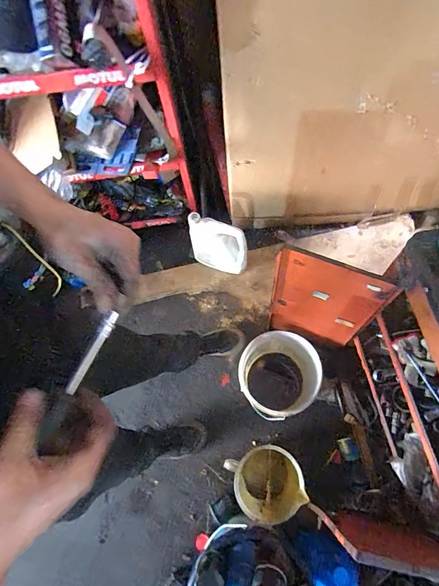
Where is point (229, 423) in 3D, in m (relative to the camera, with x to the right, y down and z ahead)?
(0.048, 0.500, 1.319)

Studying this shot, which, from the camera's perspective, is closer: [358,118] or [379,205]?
[358,118]

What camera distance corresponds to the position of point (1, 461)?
275mm

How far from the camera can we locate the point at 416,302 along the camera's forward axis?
0.628 m

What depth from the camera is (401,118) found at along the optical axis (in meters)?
1.180

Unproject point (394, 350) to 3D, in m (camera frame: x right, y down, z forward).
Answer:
(0.426, 0.136, 0.779)

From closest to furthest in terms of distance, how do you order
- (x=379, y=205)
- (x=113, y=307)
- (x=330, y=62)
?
(x=113, y=307)
(x=330, y=62)
(x=379, y=205)

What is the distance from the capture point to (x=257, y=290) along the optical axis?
1.487 metres

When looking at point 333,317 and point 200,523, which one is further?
point 200,523

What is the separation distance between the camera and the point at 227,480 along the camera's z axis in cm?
121.5

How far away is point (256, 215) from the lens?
4.978 ft

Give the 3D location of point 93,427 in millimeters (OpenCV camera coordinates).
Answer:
(-111, 118, 313)

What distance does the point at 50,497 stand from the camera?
276 mm

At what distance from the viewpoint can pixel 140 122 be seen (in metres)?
1.064

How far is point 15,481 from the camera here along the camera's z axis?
10.66 inches

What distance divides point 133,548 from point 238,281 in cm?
104.8

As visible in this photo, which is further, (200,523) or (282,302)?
(200,523)

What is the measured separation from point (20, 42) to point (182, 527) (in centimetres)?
151.7

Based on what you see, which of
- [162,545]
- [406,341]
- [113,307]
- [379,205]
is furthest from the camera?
[379,205]

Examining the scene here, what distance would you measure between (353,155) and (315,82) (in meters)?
0.339

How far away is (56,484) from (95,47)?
92.4 centimetres

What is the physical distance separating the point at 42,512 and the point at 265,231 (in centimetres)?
147.1

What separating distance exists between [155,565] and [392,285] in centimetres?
119.2
